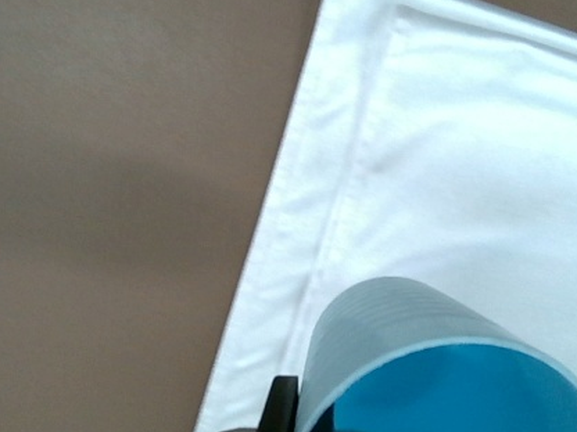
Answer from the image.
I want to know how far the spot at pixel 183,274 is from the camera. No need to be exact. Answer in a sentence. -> Its depth is about 14 inches.
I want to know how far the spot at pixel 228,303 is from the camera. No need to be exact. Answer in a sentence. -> Its depth is about 14 inches.
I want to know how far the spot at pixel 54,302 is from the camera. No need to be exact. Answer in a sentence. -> Its depth is about 14 inches.
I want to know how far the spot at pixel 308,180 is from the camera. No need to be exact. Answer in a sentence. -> Its depth is about 13 inches.
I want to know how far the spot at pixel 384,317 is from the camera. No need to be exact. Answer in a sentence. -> Its depth is about 6 inches.
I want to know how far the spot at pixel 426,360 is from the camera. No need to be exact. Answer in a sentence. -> Its depth is about 8 inches.
